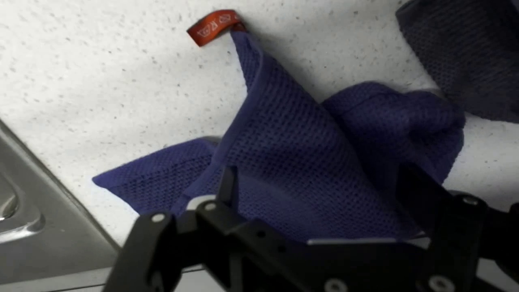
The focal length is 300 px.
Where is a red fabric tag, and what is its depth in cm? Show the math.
Position in the image: (215, 27)
Edges: (189, 35), (240, 17)
Apparent size = sqrt((240 - 189)**2 + (35 - 17)**2) = 54 px
Real size ~ 3.3 cm
Distance from the camera = focal length * real size / apparent size = 300 * 3.3 / 54 = 18.3 cm
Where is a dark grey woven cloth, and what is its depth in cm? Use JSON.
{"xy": [466, 57], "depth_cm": 18.7}
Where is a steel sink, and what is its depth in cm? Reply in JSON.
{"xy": [64, 239], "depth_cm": 30.7}
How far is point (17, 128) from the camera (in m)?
0.224
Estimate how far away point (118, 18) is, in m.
0.175
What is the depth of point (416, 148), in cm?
18.6
